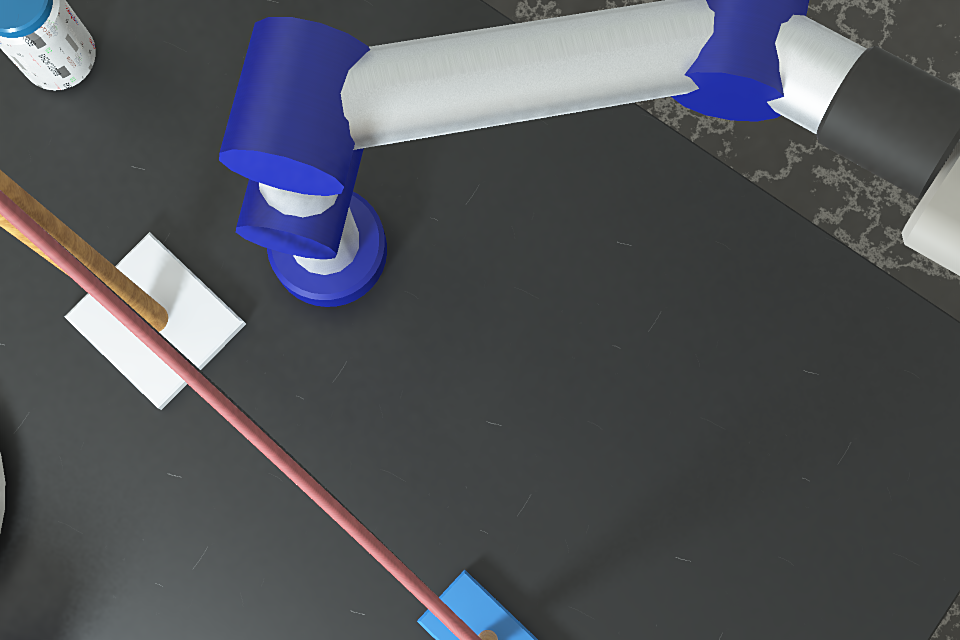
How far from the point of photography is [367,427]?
3.610 ft

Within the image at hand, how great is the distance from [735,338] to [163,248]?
0.472 m

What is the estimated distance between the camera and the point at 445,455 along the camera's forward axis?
1.096m

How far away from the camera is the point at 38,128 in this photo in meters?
1.151

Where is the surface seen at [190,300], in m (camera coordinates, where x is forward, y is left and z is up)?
(1.106, 0.235, 0.016)

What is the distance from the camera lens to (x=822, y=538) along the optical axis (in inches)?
42.53

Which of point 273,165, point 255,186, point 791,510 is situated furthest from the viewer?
point 791,510

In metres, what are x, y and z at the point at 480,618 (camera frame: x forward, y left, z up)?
(1.056, 0.000, -0.231)

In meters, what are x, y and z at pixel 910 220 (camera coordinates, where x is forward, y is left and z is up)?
(0.758, -0.239, 0.055)

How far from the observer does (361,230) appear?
3.594ft

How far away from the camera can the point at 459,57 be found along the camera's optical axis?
76.3cm

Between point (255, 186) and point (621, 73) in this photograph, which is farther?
point (255, 186)

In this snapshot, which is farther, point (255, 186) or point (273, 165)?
point (255, 186)

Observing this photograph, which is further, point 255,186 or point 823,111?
point 255,186

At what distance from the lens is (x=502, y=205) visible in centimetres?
113.5

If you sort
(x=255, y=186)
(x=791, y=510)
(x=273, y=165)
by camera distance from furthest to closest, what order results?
(x=791, y=510), (x=255, y=186), (x=273, y=165)

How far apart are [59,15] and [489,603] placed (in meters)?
0.566

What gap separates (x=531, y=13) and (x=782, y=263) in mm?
864

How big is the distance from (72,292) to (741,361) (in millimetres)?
551

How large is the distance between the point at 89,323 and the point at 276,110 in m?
0.436

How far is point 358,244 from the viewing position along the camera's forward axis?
1.089 metres

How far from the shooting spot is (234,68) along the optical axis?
1.160m

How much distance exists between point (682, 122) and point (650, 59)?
42.89 inches
